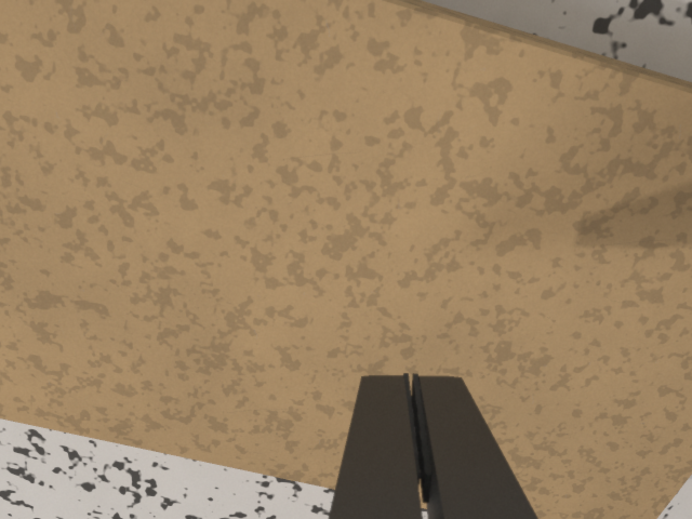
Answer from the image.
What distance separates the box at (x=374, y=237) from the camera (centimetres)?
The box at (x=374, y=237) sits about 13.8cm away.
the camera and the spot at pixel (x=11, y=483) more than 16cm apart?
Yep
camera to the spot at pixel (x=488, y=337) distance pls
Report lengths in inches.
Approximately 5.9in.
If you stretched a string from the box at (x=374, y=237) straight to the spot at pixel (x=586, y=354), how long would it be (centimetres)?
I get 6.5cm.
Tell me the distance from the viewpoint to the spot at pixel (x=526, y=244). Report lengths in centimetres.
Depth: 13.7cm.
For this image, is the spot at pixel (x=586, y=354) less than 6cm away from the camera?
Nope
